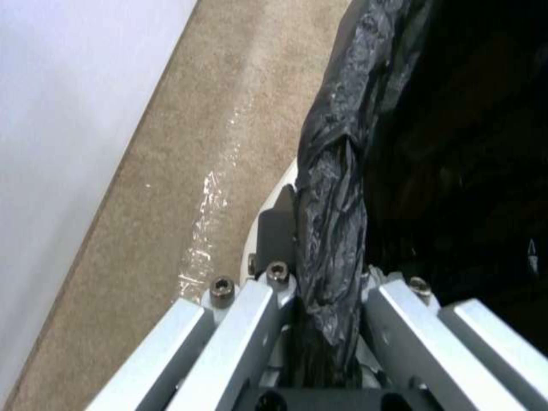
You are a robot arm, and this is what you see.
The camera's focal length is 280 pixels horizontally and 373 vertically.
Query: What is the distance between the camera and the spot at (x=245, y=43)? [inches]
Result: 24.4 inches.
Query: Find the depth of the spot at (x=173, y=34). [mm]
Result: 547 millimetres.
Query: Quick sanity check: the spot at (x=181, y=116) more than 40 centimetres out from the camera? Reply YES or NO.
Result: YES.
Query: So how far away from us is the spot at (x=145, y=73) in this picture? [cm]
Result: 47.1 centimetres.
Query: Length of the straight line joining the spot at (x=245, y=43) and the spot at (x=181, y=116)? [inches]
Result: 8.2 inches.
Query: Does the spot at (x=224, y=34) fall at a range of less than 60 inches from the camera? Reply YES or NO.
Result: YES.
